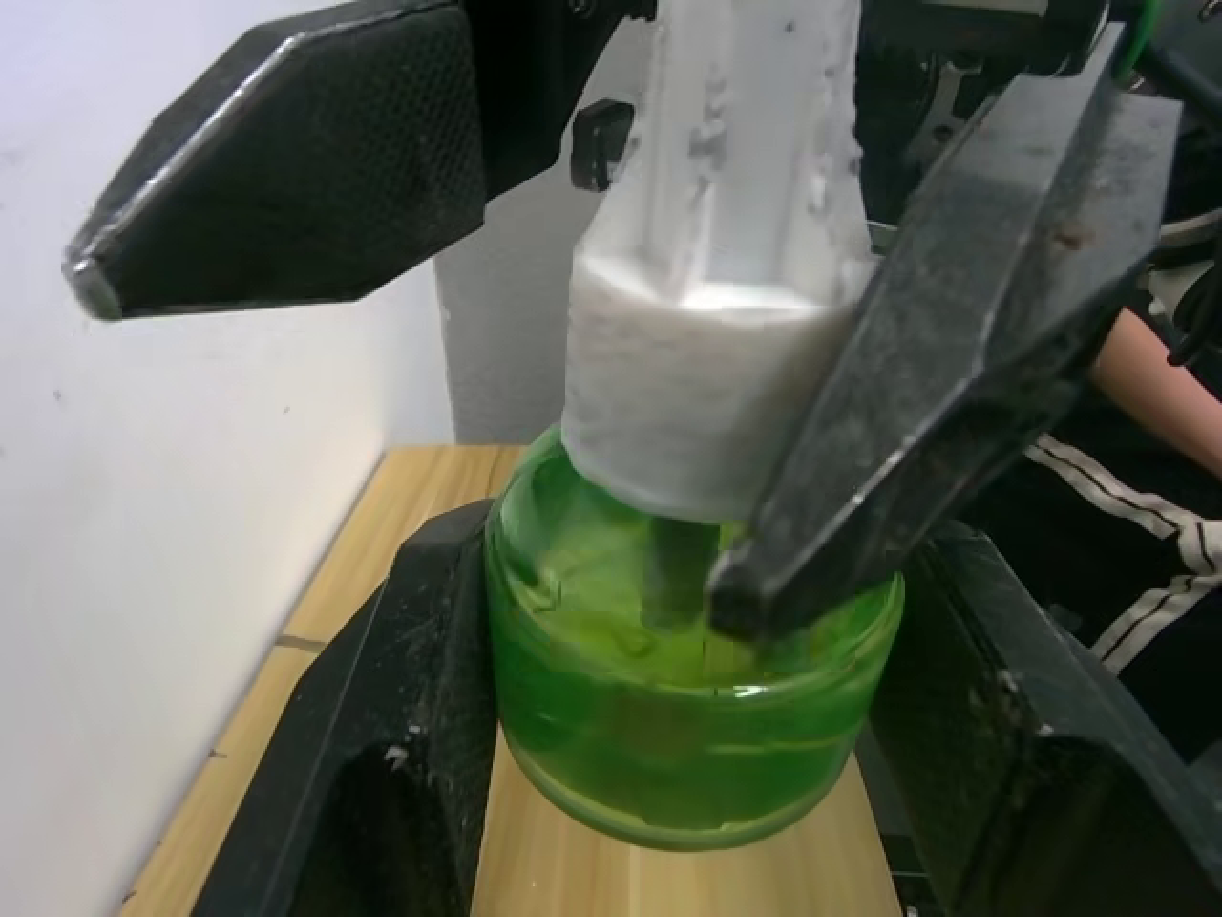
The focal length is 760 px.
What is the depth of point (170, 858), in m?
0.297
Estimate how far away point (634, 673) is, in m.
0.063
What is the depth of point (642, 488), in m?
0.060
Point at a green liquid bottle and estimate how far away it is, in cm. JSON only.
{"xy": [688, 707], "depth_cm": 6.3}
